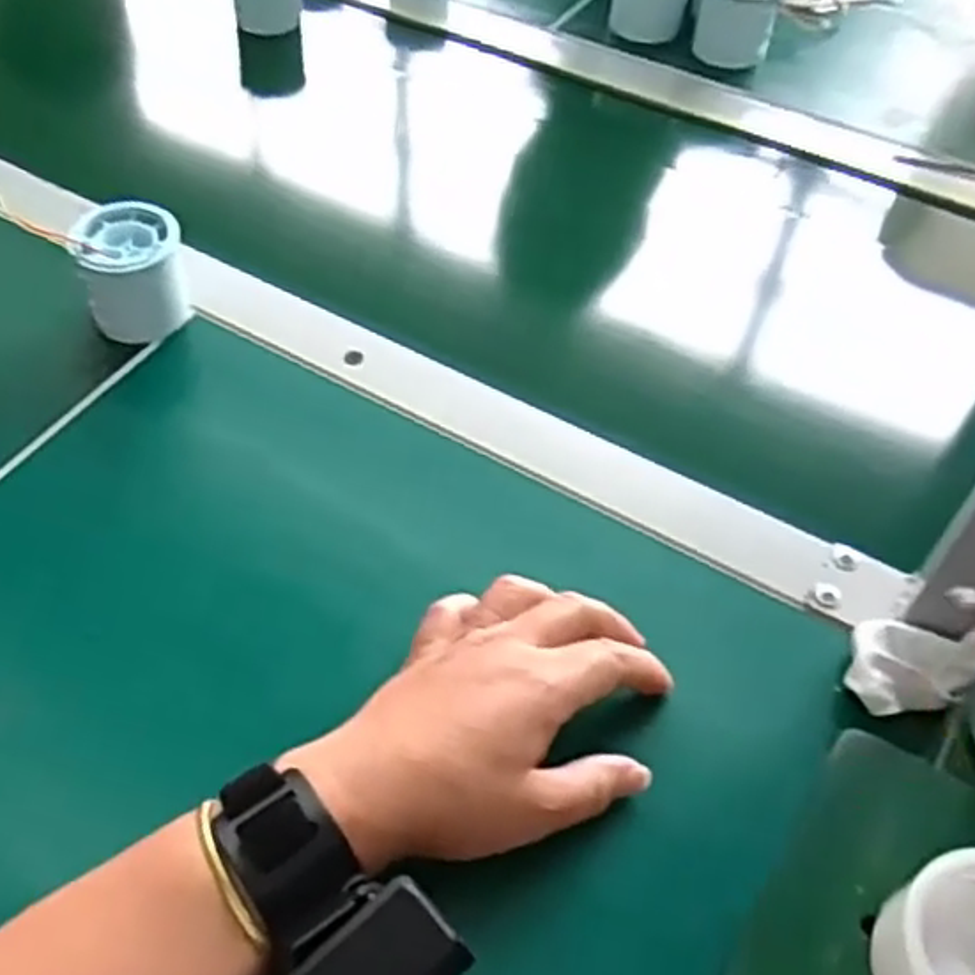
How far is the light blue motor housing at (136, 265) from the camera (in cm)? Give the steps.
Endpoints: (130, 201), (130, 347)
True span ~ 7.7 cm
Apparent span = 347 - 201 = 146 px
Focal length ~ 1050 px
Distance from the camera = focal length * true span / apparent span = 1050 * 7.7 / 146 = 55.4 cm
